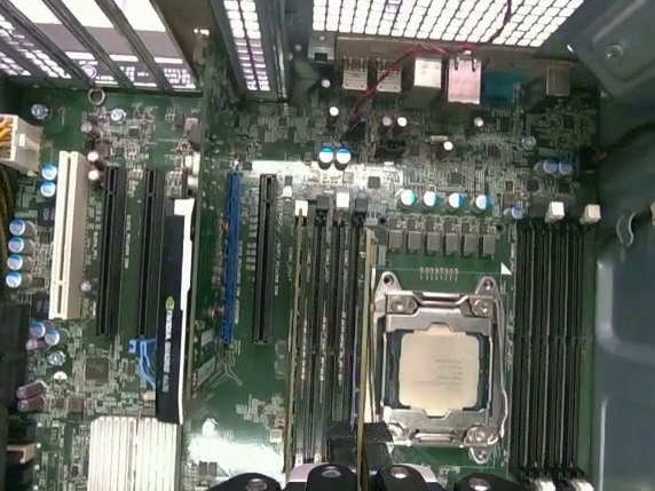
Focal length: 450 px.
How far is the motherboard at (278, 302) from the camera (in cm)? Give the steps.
Actual size: about 30.6 cm
Edge pixels: (28, 302), (591, 302)
Size in the image = 591 - 28 = 563 px
Distance from the camera = focal length * actual size / size in the image = 450 * 30.6 / 563 = 24.5 cm
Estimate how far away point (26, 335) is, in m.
0.233
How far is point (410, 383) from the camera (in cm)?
24.2
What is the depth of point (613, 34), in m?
0.188
